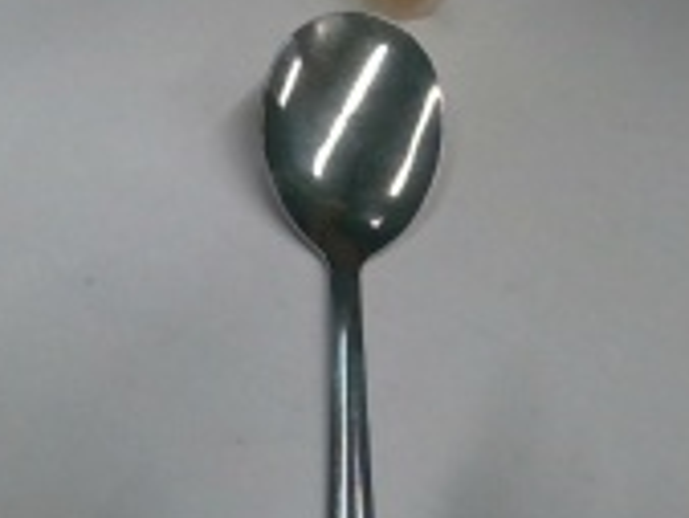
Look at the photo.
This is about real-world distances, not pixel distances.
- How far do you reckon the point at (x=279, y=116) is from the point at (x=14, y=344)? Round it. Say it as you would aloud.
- Seven centimetres
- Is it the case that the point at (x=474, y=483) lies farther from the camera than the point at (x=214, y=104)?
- No
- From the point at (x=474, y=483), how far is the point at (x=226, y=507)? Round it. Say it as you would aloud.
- Four centimetres
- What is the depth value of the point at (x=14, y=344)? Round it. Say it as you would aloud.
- Fourteen centimetres
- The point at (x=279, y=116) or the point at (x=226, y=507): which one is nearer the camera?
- The point at (x=226, y=507)
